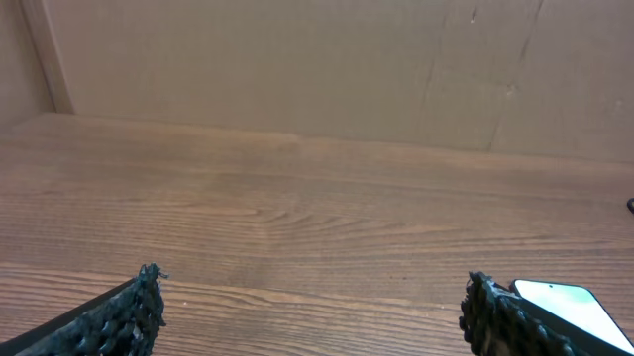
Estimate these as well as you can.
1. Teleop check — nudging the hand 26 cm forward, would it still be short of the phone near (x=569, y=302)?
no
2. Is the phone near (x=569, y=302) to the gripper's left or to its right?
right
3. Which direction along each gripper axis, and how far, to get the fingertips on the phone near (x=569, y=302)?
right 23.9 cm; down 16.6 cm; forward 14.9 cm
